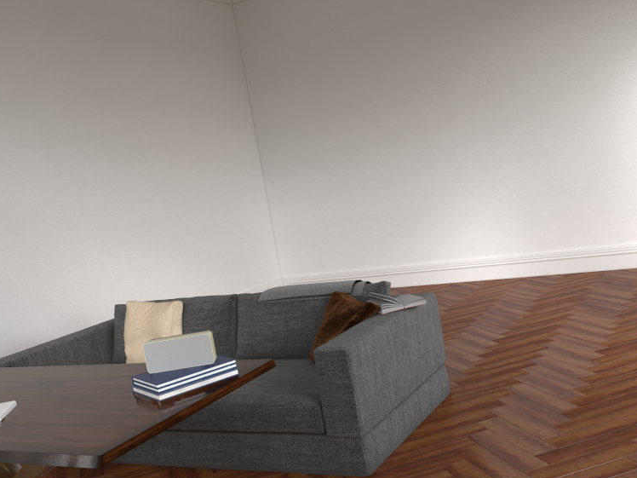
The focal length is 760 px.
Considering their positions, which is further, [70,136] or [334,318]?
[70,136]

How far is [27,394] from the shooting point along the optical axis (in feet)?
10.8

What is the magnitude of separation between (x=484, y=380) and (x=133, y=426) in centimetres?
283

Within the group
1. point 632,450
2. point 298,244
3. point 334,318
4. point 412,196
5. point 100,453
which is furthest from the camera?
point 298,244

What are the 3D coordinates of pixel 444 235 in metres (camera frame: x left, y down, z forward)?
(-1.42, -0.04, 8.48)

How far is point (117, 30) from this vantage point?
757 cm

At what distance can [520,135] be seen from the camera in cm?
791

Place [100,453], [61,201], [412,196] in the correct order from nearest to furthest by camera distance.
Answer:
[100,453]
[61,201]
[412,196]

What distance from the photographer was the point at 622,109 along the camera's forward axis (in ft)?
24.3

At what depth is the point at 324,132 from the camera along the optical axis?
9.01m

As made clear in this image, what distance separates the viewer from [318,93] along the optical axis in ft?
29.4

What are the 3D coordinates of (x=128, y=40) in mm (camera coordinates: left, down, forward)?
(1905, -1984, 7670)

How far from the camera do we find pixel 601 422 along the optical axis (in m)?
3.79

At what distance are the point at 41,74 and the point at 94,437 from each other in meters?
4.97

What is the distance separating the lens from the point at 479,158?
26.8 feet

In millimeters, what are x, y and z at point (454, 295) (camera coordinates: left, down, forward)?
(-1405, 582, 7771)

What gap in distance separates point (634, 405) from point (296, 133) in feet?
19.7

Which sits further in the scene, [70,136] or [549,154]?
[549,154]

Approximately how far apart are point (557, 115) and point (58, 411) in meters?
6.20

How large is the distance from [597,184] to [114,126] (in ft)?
15.8

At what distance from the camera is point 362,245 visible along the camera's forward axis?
901cm

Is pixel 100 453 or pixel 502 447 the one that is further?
pixel 502 447

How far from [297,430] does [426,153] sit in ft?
17.1
